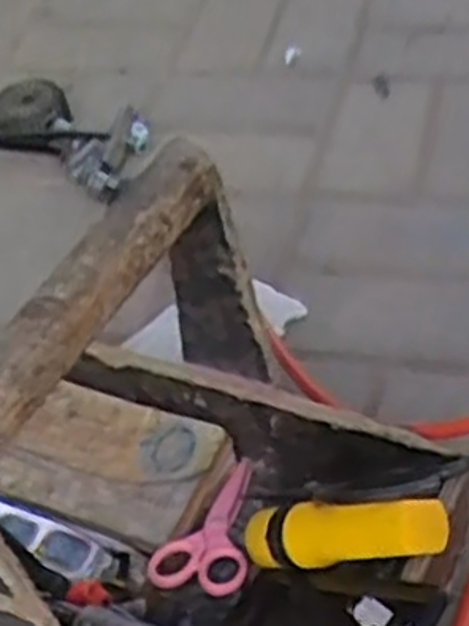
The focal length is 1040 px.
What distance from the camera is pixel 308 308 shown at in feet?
2.78

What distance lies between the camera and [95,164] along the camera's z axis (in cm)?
98.5

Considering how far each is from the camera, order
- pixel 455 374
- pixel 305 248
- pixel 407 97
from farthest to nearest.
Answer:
pixel 407 97 > pixel 305 248 > pixel 455 374

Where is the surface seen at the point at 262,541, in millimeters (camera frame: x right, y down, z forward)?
(17, 140, 626)

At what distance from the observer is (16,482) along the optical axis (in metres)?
0.70

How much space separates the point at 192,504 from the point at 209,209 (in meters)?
0.20

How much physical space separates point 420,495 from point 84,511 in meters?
0.24

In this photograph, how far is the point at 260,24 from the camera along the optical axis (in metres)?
1.09

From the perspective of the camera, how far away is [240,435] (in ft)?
2.29

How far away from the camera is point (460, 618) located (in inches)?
24.94

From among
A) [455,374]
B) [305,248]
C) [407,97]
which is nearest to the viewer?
[455,374]

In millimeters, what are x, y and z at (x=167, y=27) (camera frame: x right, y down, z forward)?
(-68, -289, 1131)

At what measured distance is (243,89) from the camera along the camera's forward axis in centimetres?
106.5

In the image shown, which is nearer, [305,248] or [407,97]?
[305,248]

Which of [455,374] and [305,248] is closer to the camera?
[455,374]

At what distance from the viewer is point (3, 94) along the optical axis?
1073mm

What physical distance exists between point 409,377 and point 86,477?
0.26 meters

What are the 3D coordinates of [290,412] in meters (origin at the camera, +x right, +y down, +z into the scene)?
(0.036, 0.063, 0.657)

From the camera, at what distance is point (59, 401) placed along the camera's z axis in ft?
2.42

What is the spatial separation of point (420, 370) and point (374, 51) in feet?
1.48

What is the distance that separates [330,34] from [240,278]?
649mm

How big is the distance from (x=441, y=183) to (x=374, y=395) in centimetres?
23.6
